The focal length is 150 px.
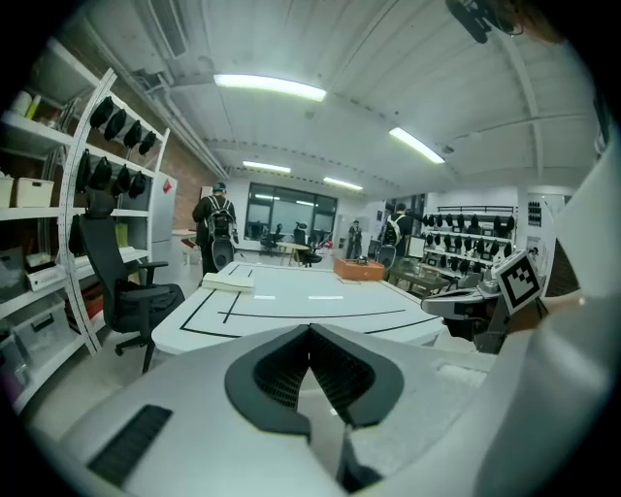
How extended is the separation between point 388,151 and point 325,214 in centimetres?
300.2

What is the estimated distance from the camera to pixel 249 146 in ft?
9.670

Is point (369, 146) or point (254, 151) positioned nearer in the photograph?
point (369, 146)

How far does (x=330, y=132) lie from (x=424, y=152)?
5.581ft

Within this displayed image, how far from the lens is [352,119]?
73.47 inches

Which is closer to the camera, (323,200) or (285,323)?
(285,323)

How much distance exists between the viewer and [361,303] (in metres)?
0.464

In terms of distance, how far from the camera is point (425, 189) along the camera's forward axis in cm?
375.1

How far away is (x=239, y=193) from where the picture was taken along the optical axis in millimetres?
4437

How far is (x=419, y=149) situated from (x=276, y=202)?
13.654 feet

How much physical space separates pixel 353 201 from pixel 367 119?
3.670 metres

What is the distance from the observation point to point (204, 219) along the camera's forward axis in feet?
5.775

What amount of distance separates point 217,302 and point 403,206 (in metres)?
3.265

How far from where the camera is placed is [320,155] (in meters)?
3.286

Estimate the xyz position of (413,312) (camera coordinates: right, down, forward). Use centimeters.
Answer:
(35.3, 21.1, 41.2)

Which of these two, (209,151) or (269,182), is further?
(269,182)

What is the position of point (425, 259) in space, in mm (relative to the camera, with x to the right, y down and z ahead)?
(2811, 238, 3005)

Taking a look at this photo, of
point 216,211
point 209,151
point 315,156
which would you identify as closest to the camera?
point 216,211

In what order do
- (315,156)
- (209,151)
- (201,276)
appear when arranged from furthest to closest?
(315,156), (209,151), (201,276)

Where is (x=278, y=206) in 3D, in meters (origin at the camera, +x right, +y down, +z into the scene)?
(-1.029, -1.477, 4.784)

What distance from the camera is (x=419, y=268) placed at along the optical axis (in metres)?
1.780

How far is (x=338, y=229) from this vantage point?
17.859 feet

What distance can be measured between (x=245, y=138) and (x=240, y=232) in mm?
2936
